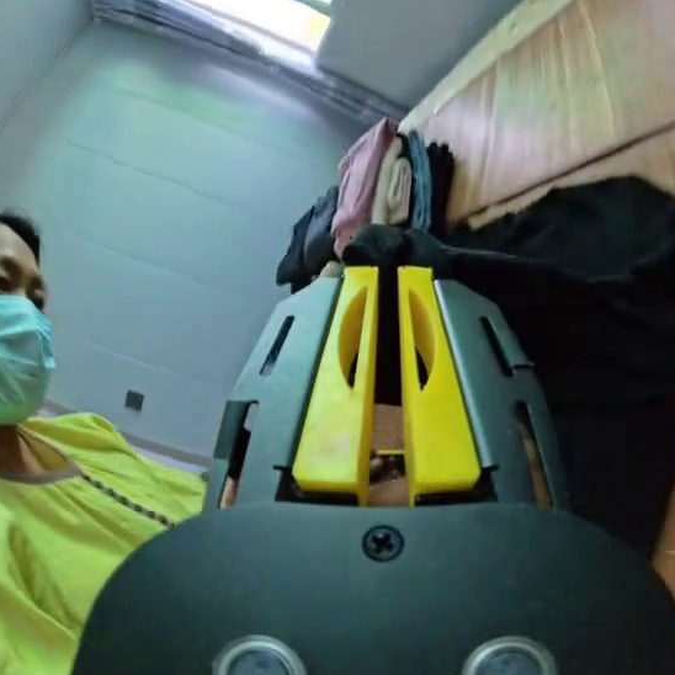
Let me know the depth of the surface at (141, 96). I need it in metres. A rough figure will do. 1.71 metres
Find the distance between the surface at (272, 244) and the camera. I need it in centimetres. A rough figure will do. 196 centimetres
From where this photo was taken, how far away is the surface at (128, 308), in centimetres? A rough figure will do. 170 centimetres
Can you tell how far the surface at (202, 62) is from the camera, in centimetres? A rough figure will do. 182 centimetres
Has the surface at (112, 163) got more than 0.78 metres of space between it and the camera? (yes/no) yes
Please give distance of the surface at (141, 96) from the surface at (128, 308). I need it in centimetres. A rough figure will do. 138 centimetres
